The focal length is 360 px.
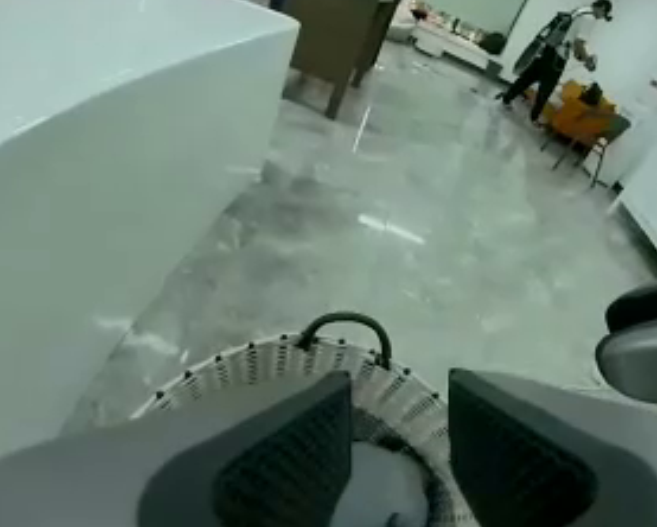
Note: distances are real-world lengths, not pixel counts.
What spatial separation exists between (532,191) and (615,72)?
2913mm

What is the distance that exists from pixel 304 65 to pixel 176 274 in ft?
4.403

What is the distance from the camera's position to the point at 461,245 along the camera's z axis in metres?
1.434

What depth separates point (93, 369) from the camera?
70.6 centimetres

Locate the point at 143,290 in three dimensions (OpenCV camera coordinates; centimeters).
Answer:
(-42.8, 7.1, 82.6)

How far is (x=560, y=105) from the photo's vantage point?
3.218m

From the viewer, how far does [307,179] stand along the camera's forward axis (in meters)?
1.443

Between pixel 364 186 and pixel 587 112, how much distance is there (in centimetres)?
290.8

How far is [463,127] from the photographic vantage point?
2602 mm

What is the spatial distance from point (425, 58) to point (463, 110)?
189.8 cm

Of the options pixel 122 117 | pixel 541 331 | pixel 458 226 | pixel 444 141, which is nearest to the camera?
pixel 122 117

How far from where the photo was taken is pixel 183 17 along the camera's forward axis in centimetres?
109.4

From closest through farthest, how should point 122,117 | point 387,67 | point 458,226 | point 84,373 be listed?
point 122,117 → point 84,373 → point 458,226 → point 387,67

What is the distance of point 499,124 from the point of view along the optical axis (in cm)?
306.6

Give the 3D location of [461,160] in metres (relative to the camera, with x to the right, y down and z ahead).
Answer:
(0.831, -0.643, 2.091)

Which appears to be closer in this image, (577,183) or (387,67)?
(577,183)

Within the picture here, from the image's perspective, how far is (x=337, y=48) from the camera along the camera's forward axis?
1.634m

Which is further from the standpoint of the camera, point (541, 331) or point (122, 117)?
point (541, 331)

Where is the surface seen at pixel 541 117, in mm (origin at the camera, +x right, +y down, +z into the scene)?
(2607, -1757, 3663)

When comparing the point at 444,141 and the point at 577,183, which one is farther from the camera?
the point at 577,183

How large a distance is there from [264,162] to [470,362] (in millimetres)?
1061

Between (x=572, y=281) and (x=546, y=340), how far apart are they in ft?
1.725

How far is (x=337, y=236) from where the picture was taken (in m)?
1.262
